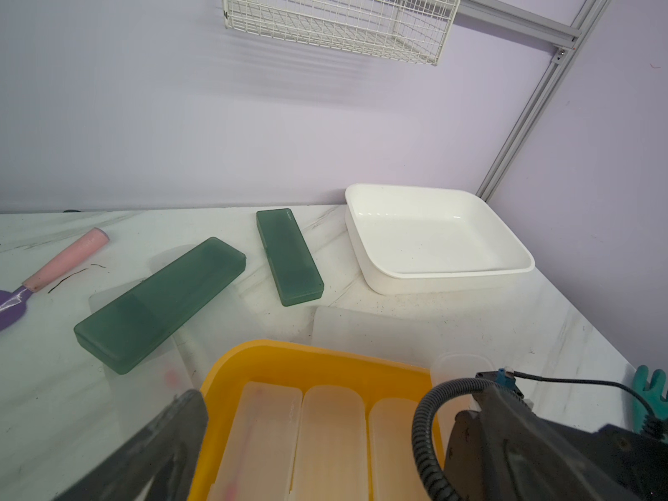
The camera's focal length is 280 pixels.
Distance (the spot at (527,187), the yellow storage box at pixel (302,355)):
72 centimetres.
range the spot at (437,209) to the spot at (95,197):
69 centimetres.
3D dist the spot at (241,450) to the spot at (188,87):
48 centimetres.
